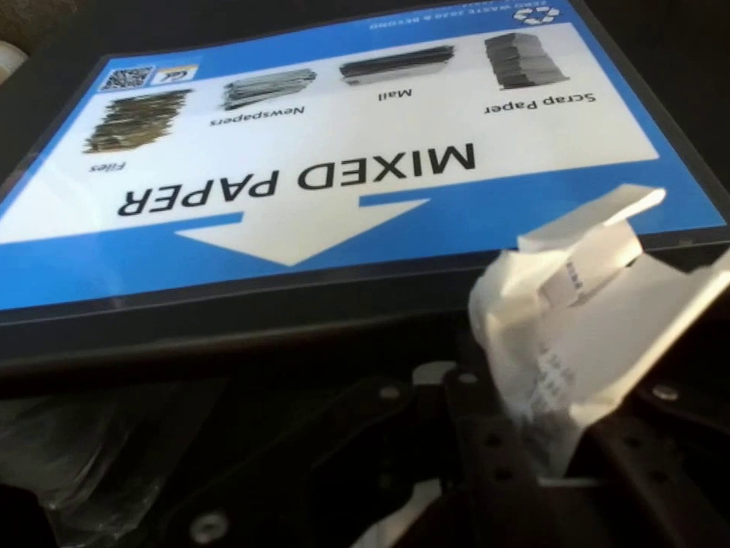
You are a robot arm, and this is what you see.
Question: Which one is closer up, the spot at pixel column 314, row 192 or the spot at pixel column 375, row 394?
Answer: the spot at pixel column 375, row 394

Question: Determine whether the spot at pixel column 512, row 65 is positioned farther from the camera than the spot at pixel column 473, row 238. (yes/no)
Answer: yes

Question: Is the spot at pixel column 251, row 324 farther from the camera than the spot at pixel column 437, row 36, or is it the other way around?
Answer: the spot at pixel column 437, row 36

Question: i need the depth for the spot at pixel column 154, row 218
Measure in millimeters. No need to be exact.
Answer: 234 mm

